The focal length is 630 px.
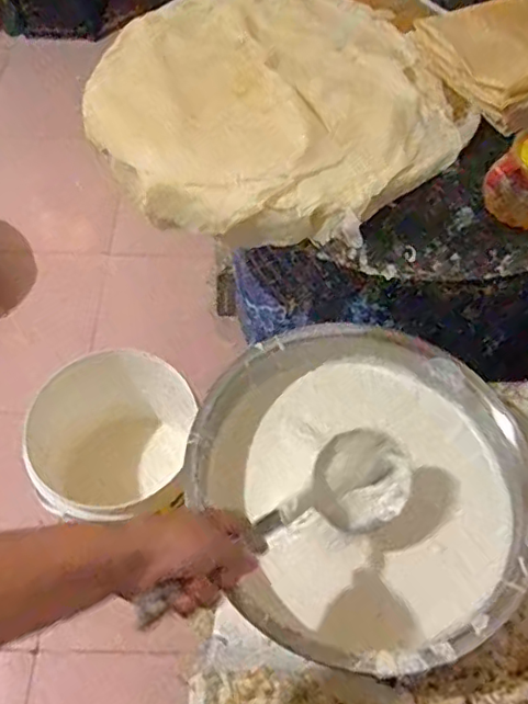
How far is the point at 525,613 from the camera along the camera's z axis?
0.755 m

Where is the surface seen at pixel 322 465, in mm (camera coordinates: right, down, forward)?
(60, 118, 671)

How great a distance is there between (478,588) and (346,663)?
0.197m

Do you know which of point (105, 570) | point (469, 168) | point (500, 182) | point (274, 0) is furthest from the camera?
point (274, 0)

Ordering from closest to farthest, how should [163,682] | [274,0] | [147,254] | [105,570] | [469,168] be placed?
[105,570]
[469,168]
[274,0]
[163,682]
[147,254]

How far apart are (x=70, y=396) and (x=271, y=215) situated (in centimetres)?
63.9

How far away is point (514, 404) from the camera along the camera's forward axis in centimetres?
92.0

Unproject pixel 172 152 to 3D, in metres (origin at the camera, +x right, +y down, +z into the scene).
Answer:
(-0.123, -0.269, 0.836)

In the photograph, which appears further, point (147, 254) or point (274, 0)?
point (147, 254)

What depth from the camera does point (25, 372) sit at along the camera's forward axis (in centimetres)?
173.7

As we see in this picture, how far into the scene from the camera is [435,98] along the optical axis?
88.5 centimetres

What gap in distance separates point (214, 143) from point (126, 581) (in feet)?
1.876

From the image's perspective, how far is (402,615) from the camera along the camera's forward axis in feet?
2.343

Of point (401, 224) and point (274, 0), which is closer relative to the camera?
point (401, 224)

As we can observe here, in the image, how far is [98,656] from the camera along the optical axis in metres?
1.214

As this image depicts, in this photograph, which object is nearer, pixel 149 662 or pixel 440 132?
pixel 440 132

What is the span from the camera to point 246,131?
32.34 inches

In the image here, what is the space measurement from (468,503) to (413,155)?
43.6 cm

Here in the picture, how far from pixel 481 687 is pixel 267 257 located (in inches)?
25.95

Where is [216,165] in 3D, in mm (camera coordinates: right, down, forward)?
(-61, -243, 808)

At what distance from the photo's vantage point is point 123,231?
5.904 feet

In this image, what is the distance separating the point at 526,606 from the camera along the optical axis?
2.496ft

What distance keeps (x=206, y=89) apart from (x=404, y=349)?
44.2 cm
